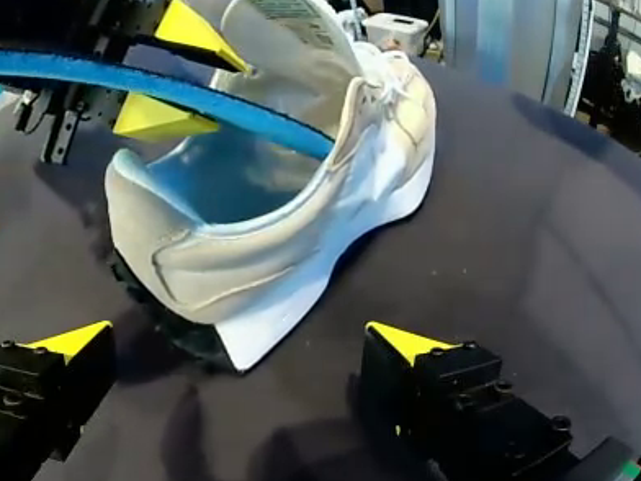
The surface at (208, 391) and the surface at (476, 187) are 0.241 m apart.
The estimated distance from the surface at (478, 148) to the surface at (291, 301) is 0.224 m.
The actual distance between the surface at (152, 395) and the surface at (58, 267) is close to 0.156 m.
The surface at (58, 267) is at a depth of 0.233 m.
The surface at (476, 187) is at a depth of 0.260 m.
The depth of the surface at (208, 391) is 0.175 m.
